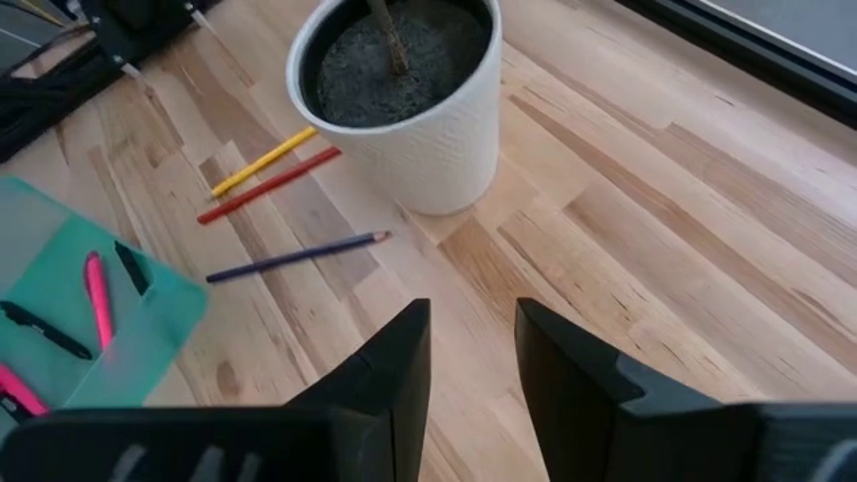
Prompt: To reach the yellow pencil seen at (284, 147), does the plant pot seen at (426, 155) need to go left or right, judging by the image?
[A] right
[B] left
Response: B

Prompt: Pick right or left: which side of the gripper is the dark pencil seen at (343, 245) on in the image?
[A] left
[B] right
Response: A

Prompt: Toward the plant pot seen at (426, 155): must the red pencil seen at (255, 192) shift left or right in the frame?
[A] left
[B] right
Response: B

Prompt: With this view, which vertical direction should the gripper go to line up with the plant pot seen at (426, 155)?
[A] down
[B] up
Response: B

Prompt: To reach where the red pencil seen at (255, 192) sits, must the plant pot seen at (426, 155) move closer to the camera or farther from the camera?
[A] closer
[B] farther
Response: B

